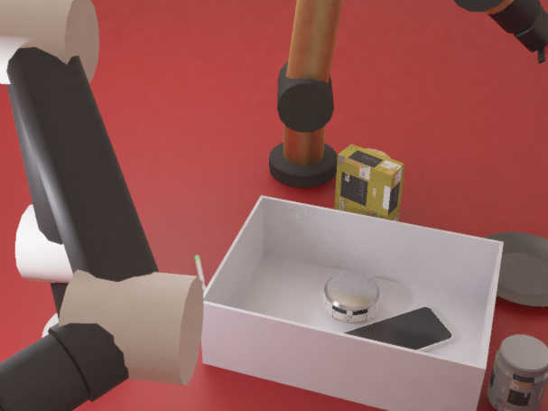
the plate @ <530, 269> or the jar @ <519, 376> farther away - The plate
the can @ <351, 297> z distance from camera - 116 cm
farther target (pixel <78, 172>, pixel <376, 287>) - Pixel <376, 287>
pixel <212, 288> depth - 107 cm
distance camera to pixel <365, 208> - 123 cm
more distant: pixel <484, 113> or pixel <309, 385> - Pixel <484, 113>
